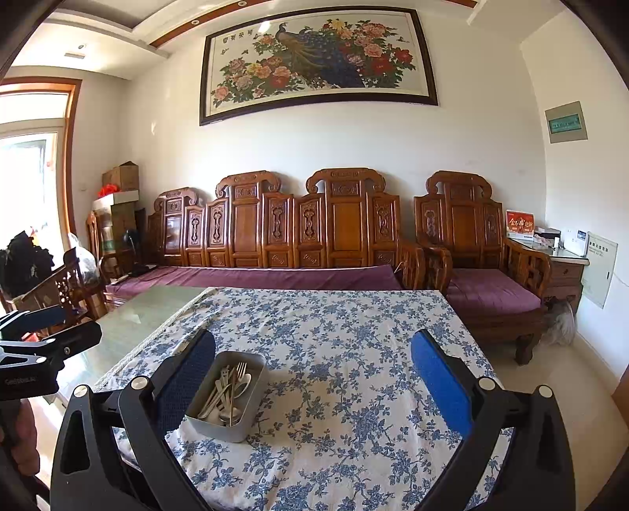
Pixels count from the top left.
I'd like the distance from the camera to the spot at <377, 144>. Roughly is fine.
About 1.5 m.
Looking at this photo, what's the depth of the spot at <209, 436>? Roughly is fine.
About 0.3 m.
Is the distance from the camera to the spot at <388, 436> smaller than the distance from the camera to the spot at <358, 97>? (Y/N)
Y.
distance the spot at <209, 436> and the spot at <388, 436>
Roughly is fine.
About 0.3 m.
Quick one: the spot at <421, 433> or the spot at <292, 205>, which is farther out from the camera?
The spot at <292, 205>.
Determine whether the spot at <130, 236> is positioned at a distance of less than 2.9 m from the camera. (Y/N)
Y.
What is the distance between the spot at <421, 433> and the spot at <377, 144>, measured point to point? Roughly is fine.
About 1.6 m.
